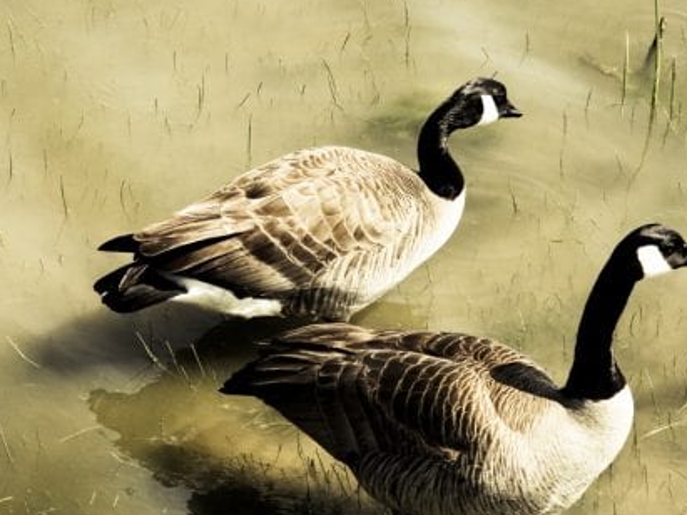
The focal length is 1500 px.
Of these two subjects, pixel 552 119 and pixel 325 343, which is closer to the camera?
pixel 325 343

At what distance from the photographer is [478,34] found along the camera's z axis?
10.4m

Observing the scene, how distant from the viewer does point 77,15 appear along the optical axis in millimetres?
10190

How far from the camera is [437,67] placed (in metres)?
10.0

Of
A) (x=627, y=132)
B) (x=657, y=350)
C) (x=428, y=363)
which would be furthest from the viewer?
(x=627, y=132)

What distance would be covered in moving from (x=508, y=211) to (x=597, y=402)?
268 cm

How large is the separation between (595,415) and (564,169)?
3121mm

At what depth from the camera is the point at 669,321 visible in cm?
825

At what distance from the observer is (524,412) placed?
6332 mm

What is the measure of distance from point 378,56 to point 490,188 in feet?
4.84

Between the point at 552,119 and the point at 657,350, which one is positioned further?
the point at 552,119

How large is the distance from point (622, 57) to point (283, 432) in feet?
13.7

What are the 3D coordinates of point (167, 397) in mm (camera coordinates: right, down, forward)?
(-889, 707, 7566)

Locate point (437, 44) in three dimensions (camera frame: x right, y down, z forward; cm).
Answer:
(64, -145, 1023)

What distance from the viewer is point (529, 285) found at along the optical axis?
843 cm

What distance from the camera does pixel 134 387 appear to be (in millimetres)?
7608

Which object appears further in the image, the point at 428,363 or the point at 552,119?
the point at 552,119

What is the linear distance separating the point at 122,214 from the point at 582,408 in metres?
3.29

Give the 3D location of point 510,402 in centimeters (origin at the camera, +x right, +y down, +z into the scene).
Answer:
(70, 61, 634)

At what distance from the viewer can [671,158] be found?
30.9 feet

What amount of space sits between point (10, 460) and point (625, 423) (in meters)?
2.86

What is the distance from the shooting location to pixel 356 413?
6487 mm

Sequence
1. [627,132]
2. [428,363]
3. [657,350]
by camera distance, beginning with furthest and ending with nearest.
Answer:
1. [627,132]
2. [657,350]
3. [428,363]
